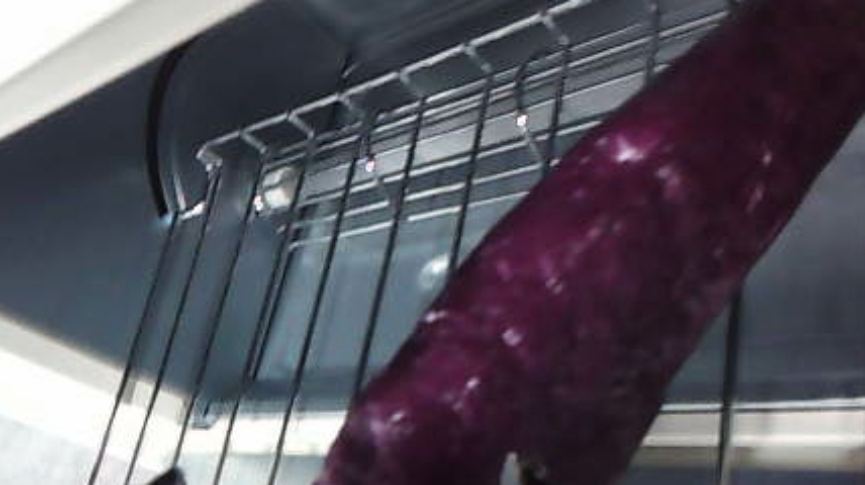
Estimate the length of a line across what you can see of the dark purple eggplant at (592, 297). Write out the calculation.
Real span ≈ 3.7 cm
Opposite edges: (493, 228), (684, 360)
Span in the image = sqrt((684 - 493)^2 + (360 - 228)^2) = 232 px
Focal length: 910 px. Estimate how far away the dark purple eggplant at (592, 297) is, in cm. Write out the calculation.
Depth = focal length * real span / span in the image = 910 * 3.7 / 232 = 14.5 cm
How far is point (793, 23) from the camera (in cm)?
16.1
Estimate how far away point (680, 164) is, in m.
0.143
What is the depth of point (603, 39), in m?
0.313
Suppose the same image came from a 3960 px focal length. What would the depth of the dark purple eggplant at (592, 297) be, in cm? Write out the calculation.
Depth = focal length * real span / span in the image = 3960 * 3.7 / 232 = 63.2 cm
